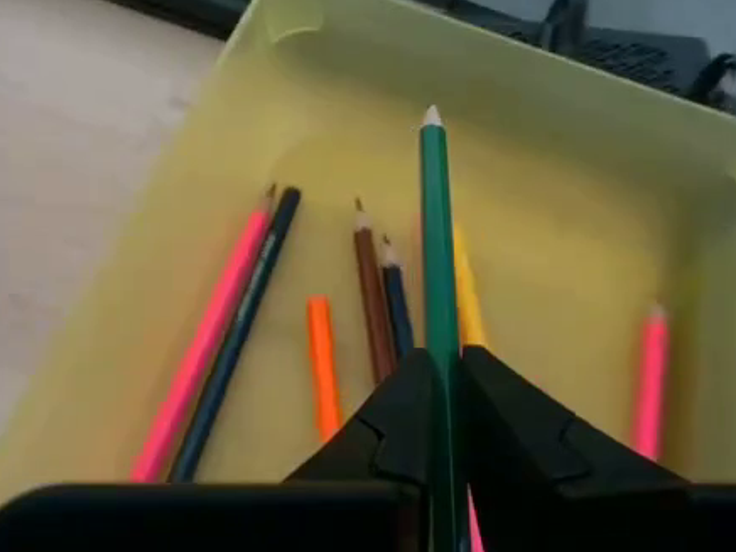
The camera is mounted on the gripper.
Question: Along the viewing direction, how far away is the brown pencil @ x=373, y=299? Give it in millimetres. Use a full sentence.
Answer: The brown pencil @ x=373, y=299 sits 196 mm from the camera.

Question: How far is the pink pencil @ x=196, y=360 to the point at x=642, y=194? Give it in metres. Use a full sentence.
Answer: Going straight from the pink pencil @ x=196, y=360 to the point at x=642, y=194 covers 0.172 m.

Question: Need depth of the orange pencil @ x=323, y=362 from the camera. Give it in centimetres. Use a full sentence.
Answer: The orange pencil @ x=323, y=362 is at a depth of 18.5 cm.

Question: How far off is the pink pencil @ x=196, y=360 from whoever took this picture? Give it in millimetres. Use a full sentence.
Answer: The camera is separated from the pink pencil @ x=196, y=360 by 182 mm.

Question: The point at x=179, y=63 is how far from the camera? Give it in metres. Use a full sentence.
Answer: Measured from the camera, the point at x=179, y=63 is 0.235 m away.

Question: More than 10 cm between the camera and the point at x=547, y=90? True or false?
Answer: true

